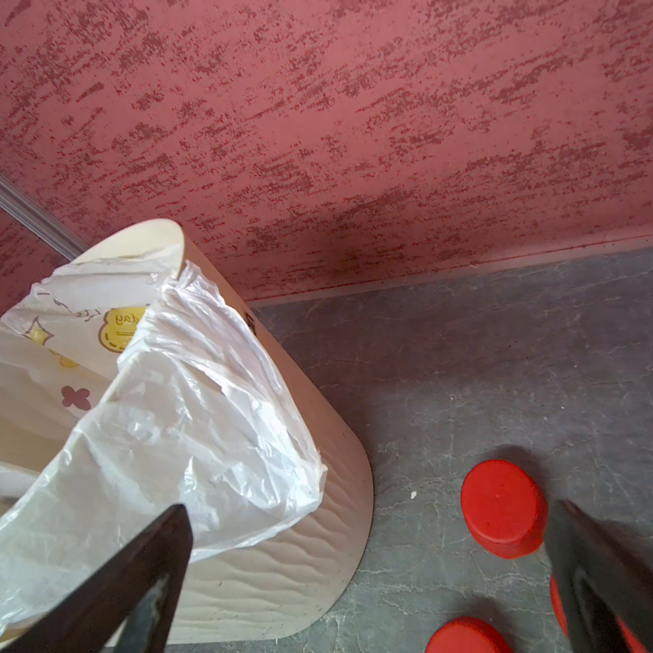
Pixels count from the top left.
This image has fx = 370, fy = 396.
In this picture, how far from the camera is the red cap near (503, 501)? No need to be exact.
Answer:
31 centimetres.
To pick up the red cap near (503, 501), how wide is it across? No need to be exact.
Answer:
7 centimetres.
